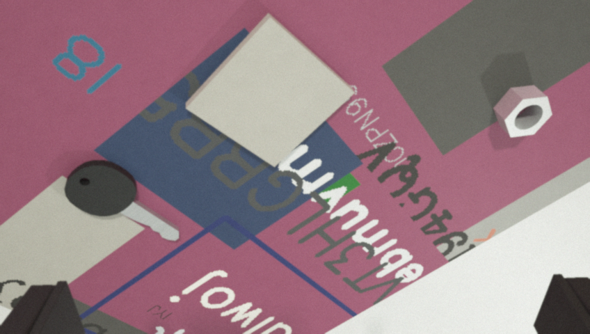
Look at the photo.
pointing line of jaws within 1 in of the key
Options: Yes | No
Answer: No
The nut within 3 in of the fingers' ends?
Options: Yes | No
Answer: No
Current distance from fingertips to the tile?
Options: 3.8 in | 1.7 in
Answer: 3.8 in
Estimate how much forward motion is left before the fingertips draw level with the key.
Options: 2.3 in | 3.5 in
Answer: 3.5 in
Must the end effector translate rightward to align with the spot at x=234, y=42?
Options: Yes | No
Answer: No
